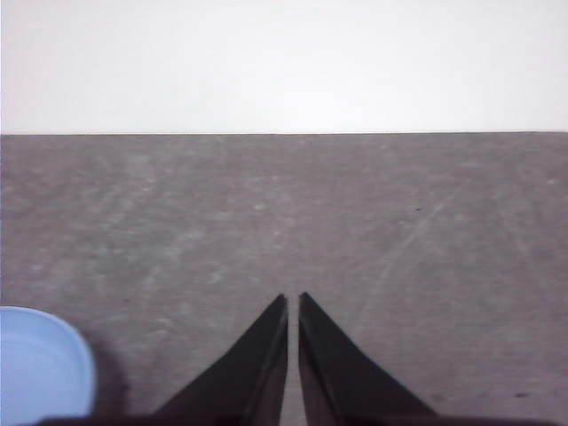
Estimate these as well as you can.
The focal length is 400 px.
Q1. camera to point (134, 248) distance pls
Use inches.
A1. 15.7in

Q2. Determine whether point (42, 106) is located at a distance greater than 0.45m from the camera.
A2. Yep

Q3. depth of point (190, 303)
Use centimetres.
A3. 32.9cm

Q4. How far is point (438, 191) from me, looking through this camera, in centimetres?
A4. 51.1cm

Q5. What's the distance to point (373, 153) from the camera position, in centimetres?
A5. 63.1cm

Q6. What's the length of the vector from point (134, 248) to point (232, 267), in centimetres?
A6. 10.6cm

